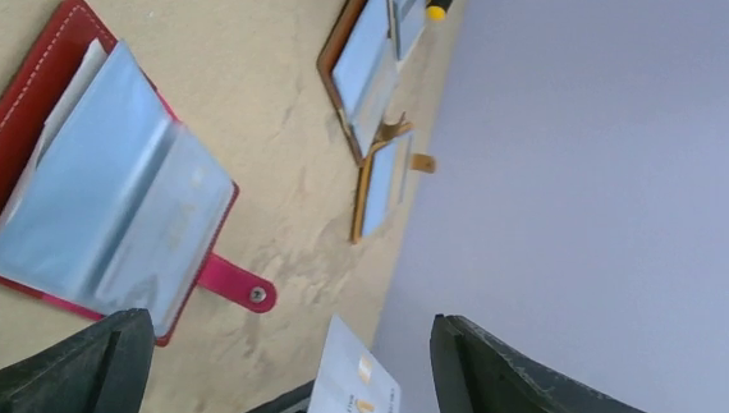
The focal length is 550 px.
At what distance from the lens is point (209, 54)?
28.4 centimetres

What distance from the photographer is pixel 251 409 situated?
45.1 centimetres

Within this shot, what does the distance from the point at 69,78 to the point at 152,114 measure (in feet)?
0.144

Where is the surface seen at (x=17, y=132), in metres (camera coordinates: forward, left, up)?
(0.185, 0.122, 0.026)

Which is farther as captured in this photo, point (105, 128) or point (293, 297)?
point (293, 297)

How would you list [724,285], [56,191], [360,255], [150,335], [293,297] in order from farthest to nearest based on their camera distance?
[724,285] > [360,255] > [293,297] > [56,191] > [150,335]

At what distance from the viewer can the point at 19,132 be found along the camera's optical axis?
0.609 feet

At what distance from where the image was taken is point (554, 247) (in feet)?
2.568

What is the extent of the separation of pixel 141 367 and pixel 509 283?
0.713 meters

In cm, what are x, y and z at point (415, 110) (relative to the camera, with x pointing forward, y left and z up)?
(69.2, -6.0, 11.7)

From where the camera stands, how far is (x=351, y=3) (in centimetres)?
42.7

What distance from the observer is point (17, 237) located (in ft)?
0.606

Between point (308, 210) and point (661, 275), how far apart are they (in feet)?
1.702

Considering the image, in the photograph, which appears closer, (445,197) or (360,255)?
(360,255)

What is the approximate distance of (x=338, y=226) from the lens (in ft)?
1.762

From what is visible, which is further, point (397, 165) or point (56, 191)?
point (397, 165)

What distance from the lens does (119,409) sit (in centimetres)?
11.7

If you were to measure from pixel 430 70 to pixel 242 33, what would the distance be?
43.3cm

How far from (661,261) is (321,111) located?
53.8cm

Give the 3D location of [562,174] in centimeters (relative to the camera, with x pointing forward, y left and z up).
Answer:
(79.3, -27.2, 4.3)

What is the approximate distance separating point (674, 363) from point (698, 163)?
25.8cm

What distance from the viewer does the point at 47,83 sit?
0.632ft

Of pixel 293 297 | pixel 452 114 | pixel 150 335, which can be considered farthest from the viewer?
pixel 452 114
